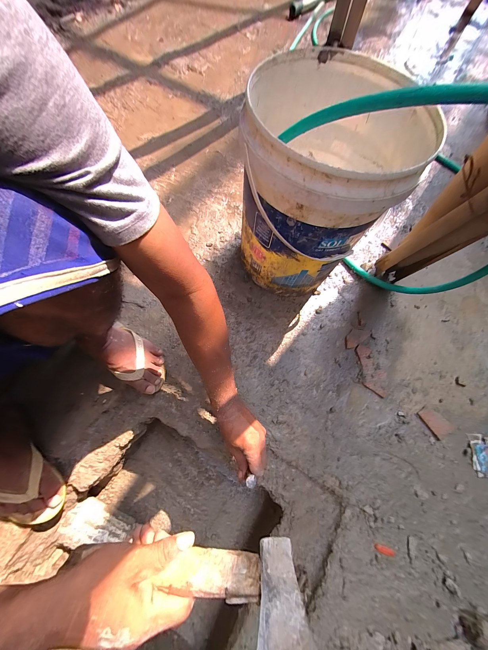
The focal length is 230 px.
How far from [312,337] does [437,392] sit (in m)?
0.333

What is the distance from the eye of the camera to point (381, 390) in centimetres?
55.7

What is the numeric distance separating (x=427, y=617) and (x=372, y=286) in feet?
2.274

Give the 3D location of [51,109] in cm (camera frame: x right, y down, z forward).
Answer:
(-11.3, -12.7, 13.3)

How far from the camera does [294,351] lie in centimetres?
58.6

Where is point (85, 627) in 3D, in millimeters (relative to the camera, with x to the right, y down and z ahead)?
(-132, 252, 188)

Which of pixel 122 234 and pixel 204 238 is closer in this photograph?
pixel 122 234

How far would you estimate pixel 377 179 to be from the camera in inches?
11.63

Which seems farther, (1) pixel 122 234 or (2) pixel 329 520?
(2) pixel 329 520

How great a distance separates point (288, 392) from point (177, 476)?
436 millimetres

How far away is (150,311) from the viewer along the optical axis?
1.960 feet

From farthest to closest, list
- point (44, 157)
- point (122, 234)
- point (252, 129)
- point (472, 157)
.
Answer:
1. point (472, 157)
2. point (252, 129)
3. point (122, 234)
4. point (44, 157)

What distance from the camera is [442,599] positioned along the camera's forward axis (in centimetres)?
41.9

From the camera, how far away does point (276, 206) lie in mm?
376

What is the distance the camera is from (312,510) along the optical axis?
0.490 meters

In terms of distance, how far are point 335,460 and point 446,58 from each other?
2.104 meters

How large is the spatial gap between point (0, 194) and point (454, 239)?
2.035 ft

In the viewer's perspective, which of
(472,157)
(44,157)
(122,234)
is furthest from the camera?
(472,157)

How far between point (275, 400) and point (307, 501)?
220mm

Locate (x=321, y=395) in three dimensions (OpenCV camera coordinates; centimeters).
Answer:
(18.8, 17.1, 55.0)

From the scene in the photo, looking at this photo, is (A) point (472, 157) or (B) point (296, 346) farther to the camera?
(B) point (296, 346)

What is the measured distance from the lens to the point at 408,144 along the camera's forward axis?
1.400ft

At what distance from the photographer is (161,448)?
0.691 meters
